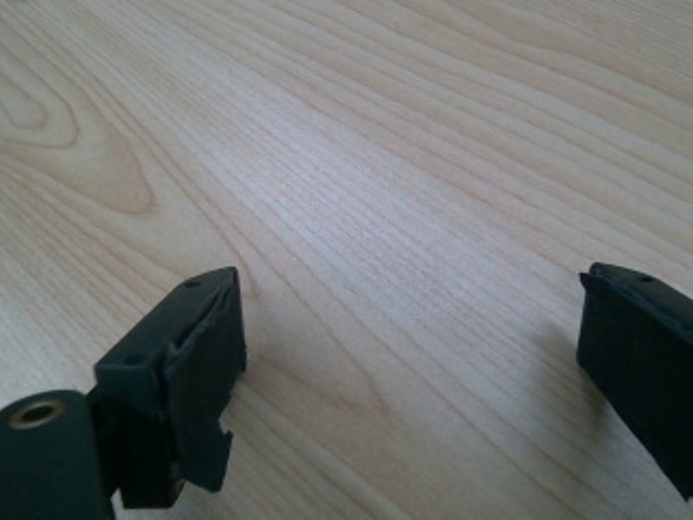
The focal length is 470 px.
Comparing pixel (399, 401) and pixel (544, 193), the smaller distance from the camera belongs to pixel (399, 401).
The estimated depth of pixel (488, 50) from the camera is 15.5 centimetres.
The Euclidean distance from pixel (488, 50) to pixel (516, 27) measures 1.7 centimetres.
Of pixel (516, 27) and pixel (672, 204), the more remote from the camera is pixel (516, 27).
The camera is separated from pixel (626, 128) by 13.6 centimetres.
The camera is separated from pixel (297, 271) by 12.0 centimetres.
